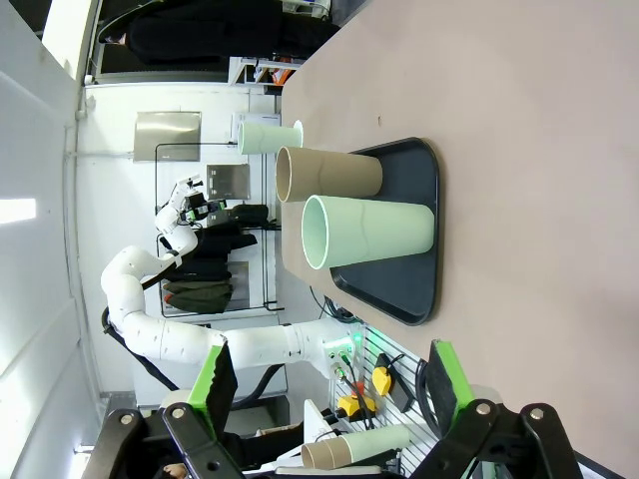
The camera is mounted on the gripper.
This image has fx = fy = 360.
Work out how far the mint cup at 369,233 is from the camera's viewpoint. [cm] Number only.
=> 40.7
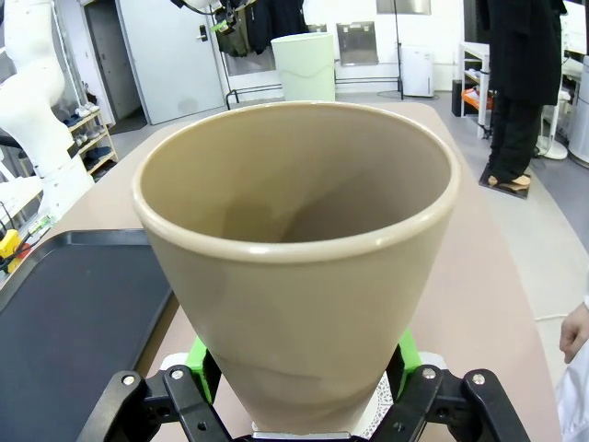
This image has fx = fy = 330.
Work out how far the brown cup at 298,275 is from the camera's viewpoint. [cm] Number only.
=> 5.6
